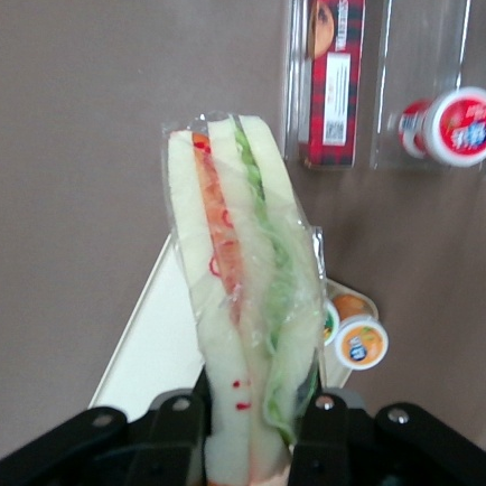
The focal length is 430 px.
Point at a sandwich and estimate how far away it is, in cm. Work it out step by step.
Position in the image: (242, 234)
Edge pixels: (193, 307), (322, 289)
Size in pixels = sqrt((322 - 193)**2 + (307 - 289)**2) = 130 px
Physical size ~ 4.4 cm
Distance from the camera = focal length * physical size / size in pixels = 430 * 4.4 / 130 = 14.6 cm
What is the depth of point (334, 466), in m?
0.08
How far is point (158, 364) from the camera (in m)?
0.51
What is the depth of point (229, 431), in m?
0.12
